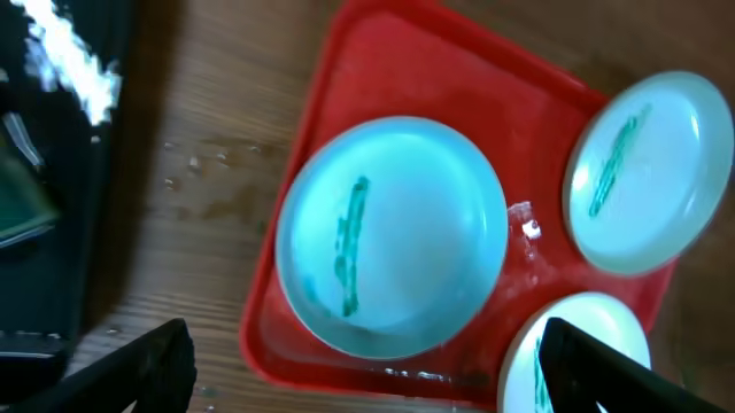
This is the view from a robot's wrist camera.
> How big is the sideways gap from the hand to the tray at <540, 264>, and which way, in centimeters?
right: 16.1 centimeters
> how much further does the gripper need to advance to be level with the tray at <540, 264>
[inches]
roughly 8.6 inches
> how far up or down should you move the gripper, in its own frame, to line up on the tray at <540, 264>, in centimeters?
down: 12.8 centimeters
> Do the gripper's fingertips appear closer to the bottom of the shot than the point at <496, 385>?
no
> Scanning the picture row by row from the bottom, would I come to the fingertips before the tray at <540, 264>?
yes
